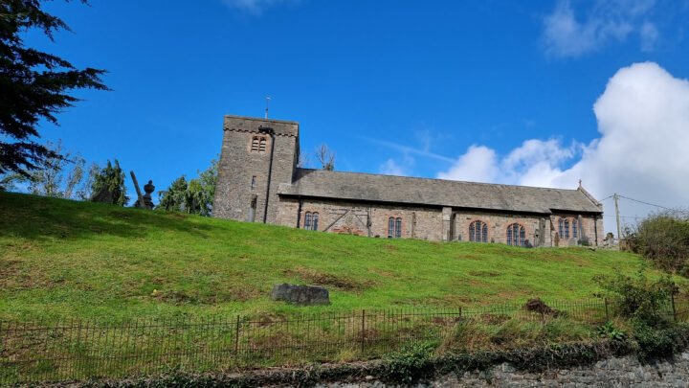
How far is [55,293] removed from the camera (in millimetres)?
14305

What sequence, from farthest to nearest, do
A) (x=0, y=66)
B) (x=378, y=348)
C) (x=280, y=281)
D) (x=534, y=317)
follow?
(x=0, y=66)
(x=280, y=281)
(x=534, y=317)
(x=378, y=348)

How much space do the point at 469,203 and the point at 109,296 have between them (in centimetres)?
3204

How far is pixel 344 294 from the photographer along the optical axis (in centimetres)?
1695

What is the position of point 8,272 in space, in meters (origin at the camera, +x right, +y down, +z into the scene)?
(-11.82, 2.76, 15.45)

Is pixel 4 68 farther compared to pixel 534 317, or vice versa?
pixel 4 68

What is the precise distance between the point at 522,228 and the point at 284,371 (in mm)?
35221

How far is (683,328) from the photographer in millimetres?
14062

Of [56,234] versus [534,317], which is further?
[56,234]

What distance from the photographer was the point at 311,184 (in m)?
39.6

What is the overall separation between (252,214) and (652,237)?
30.9 m

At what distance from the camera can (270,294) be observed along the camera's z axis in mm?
15727

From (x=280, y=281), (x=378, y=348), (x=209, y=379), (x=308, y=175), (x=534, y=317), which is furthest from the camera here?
(x=308, y=175)

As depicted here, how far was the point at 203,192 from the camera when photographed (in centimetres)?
5662

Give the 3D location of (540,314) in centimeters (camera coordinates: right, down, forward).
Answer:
(619, 382, 1391)

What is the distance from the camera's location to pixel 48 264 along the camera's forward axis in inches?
651

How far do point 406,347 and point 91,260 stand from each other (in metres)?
13.4

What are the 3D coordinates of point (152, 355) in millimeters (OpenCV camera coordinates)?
(-4262, 3593, 9766)

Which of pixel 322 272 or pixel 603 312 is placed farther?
pixel 322 272

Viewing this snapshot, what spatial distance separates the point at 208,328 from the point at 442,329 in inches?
243

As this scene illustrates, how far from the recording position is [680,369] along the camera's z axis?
1353 centimetres

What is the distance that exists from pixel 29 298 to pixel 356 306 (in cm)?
1039

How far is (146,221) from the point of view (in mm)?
25266
